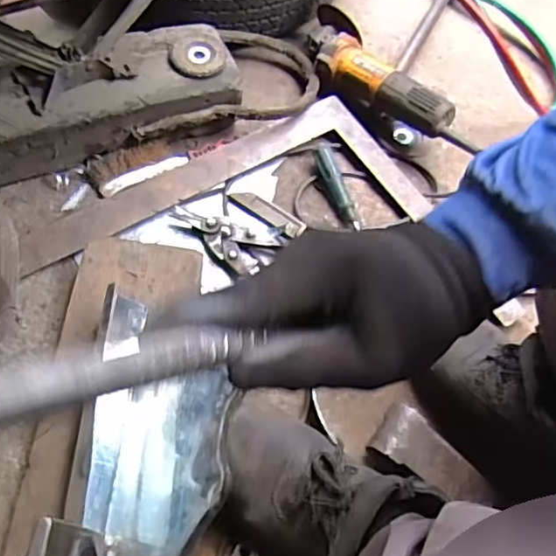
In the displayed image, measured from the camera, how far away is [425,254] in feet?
1.025

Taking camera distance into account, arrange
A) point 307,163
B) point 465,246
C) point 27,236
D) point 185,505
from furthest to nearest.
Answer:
point 307,163 → point 27,236 → point 185,505 → point 465,246

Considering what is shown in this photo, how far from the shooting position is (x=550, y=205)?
304mm

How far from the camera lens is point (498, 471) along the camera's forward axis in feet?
2.132

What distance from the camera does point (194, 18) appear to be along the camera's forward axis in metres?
0.836

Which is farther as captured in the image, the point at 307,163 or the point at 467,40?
the point at 467,40

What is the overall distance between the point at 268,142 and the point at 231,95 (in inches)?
3.43

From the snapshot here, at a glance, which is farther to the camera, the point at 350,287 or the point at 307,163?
the point at 307,163

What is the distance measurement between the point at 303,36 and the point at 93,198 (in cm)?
48.2

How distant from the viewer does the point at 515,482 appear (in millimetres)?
635

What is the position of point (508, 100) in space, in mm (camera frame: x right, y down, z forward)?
(386, -304, 985)

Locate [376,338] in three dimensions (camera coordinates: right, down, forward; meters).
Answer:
(0.046, 0.027, 0.289)

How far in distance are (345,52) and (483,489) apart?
616 millimetres

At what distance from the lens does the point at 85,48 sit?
28.45 inches

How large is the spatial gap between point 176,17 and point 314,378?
2.348 ft

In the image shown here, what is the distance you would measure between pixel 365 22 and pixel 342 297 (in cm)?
91.2

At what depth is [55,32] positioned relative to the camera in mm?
908

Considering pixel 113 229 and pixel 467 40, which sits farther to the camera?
pixel 467 40

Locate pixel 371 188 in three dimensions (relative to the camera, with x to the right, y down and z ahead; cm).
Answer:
(13.1, -13.2, 83.9)

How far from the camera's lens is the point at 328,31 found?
894 mm

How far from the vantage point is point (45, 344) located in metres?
0.673

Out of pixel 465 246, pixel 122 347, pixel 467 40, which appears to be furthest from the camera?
pixel 467 40

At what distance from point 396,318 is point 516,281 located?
6.9 centimetres
